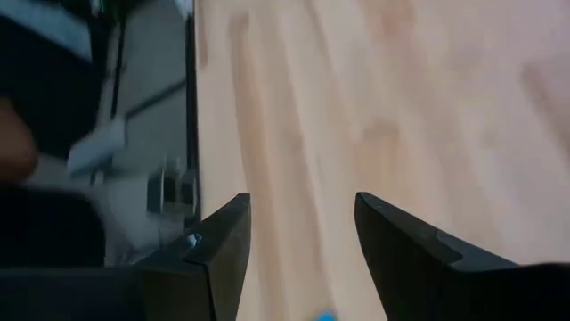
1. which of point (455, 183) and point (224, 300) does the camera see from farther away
point (455, 183)
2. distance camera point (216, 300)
64 millimeters
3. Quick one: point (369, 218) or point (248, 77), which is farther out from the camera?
point (248, 77)
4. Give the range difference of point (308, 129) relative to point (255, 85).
-55 millimeters
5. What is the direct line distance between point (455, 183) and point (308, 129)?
136 millimeters
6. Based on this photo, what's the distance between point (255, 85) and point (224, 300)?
301 millimeters
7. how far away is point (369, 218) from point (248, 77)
296 millimeters
